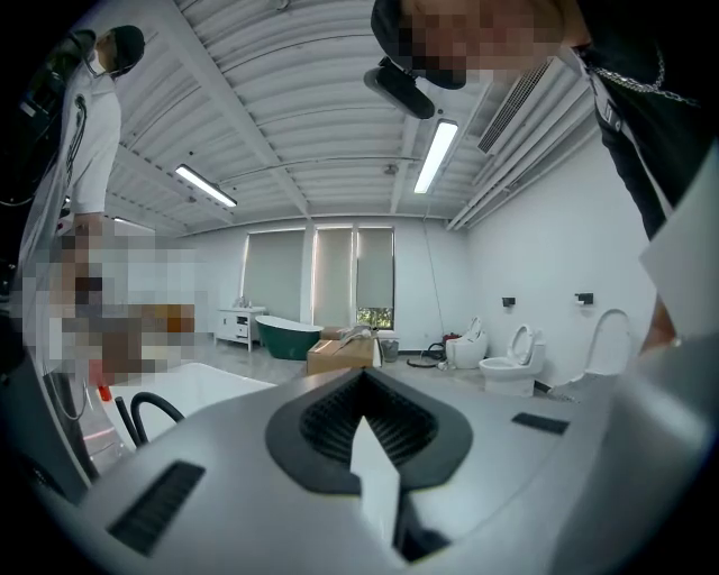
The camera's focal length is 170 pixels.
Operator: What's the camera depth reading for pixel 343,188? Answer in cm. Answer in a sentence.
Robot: Relative to the camera, pixel 343,188 sits at a depth of 260 cm.
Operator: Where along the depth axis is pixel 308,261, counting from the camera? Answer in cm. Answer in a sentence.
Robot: The picture puts pixel 308,261 at a depth of 327 cm.
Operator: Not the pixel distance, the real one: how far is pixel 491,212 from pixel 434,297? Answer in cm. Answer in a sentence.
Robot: A string stretched from pixel 491,212 to pixel 434,297 would measure 185 cm.
